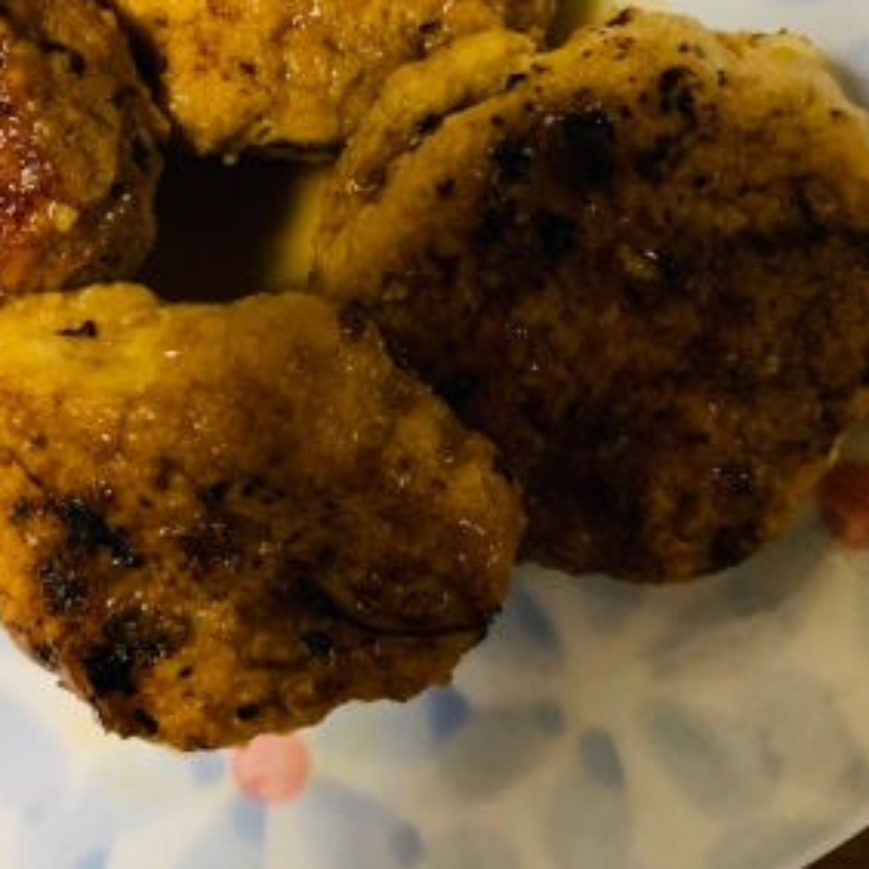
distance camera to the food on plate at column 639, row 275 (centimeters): 19
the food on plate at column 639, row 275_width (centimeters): 6
